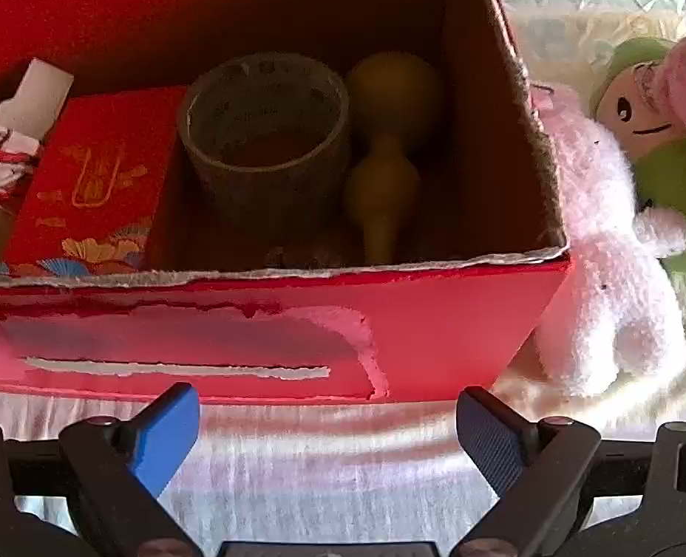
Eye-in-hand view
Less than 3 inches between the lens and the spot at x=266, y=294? No.
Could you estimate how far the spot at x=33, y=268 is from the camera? Depth: 9.0 inches.
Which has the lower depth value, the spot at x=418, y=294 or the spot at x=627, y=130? The closer one is the spot at x=418, y=294.
